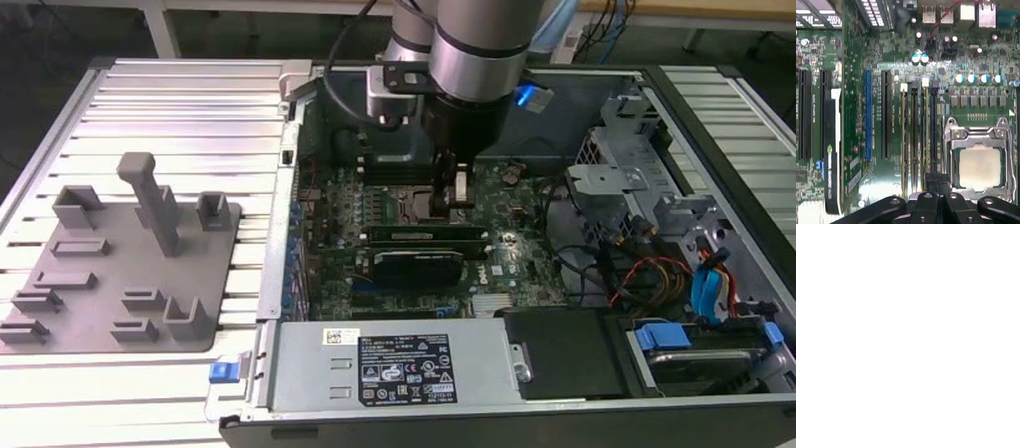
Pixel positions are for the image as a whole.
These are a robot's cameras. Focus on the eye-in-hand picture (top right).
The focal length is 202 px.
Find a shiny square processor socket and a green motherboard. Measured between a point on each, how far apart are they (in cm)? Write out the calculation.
Shiny square processor socket: at (980, 163), depth ≈ 20.6 cm
Green motherboard: at (854, 133), depth ≈ 16.0 cm
Offset across the image ≈ 12.0 cm
Depth offset = 20.6 - 16.0 = 4.6 cm
Total distance = sqrt(offset across the image^2 + depth offset^2) = sqrt(12.0^2 + 4.6^2) = 12.9 cm
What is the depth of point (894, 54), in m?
0.211
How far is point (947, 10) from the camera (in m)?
0.197
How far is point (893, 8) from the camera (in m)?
0.190
